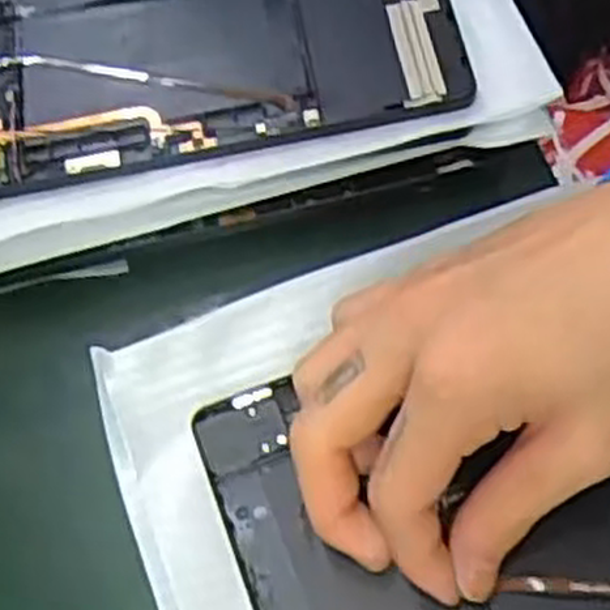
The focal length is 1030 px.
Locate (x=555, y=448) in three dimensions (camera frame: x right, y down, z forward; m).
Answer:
(0.070, 0.040, 0.288)

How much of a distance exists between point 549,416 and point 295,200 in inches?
5.38

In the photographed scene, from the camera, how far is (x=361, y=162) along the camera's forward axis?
0.37m

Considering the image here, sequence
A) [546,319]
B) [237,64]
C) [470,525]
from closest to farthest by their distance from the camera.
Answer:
1. [546,319]
2. [470,525]
3. [237,64]

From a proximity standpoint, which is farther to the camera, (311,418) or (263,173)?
(263,173)

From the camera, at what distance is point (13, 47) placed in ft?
1.34

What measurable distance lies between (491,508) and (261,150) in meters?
0.15

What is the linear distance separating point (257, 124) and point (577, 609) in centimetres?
19.9

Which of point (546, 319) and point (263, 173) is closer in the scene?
point (546, 319)

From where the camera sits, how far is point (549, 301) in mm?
279

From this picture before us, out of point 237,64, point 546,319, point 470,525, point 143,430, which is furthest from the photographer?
point 237,64

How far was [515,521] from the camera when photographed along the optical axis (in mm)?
303

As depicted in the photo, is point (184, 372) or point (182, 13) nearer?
point (184, 372)

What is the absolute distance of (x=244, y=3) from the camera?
0.41m

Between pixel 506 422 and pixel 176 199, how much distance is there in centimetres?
14.8

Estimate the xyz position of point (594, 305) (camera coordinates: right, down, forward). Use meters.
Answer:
(0.078, 0.000, 0.278)

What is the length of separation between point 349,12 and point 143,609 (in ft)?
0.77

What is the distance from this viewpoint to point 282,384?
1.167 ft

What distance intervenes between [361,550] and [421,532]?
2.5cm

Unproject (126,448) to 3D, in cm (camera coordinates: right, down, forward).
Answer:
(-6.1, 4.9, 35.1)

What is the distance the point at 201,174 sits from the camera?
14.62 inches

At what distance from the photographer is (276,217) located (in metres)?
0.38

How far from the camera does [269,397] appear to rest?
13.90 inches
